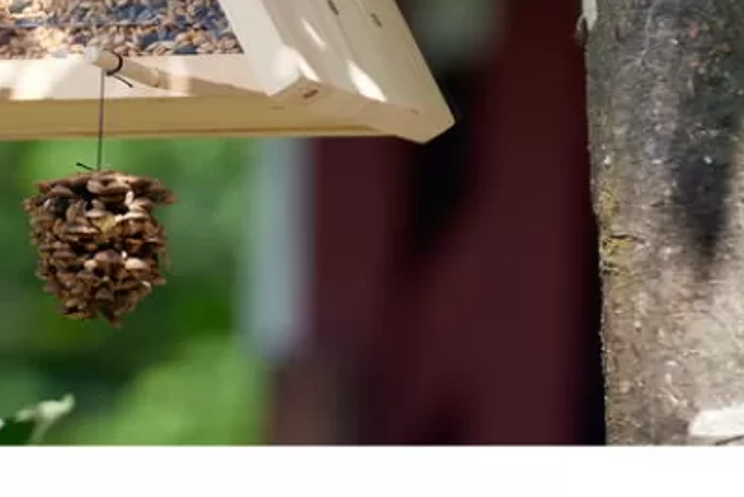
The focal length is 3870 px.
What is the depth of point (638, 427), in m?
1.386
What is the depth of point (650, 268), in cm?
138.9
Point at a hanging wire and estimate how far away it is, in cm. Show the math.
Location: (103, 118)
Endpoints: (90, 172), (118, 53)
Size in pixels = √((118 - 90)² + (172 - 53)²) = 122 px
Actual size ≈ 4.9 cm
Depth = focal length · actual size / size in pixels = 3870 · 4.9 / 122 = 155.4 cm
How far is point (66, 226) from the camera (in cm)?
150.2
